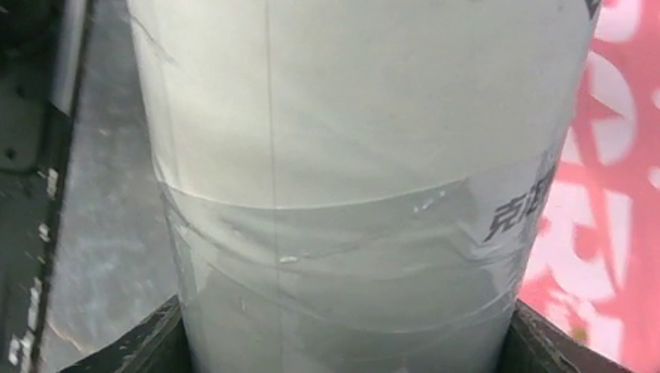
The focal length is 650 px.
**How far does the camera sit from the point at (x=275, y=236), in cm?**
about 9.0 cm

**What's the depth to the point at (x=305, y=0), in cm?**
about 7.3 cm

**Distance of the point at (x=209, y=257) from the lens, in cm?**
about 9.9 cm

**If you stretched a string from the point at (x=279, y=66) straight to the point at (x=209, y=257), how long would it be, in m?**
about 0.035 m

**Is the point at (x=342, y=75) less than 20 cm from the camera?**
yes

